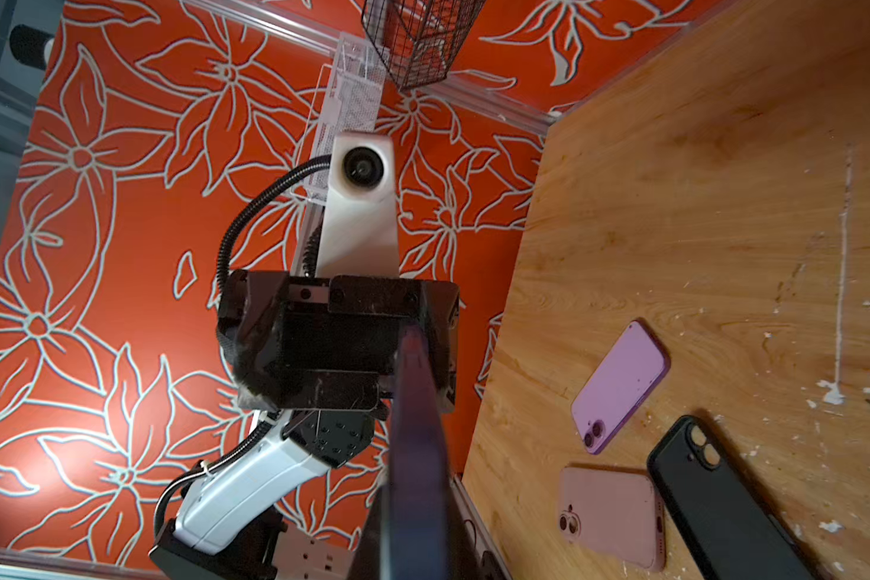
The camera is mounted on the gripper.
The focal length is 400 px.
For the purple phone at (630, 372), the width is 2.5 inches.
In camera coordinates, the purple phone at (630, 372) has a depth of 17.1 inches.
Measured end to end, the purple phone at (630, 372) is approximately 5.7 inches.
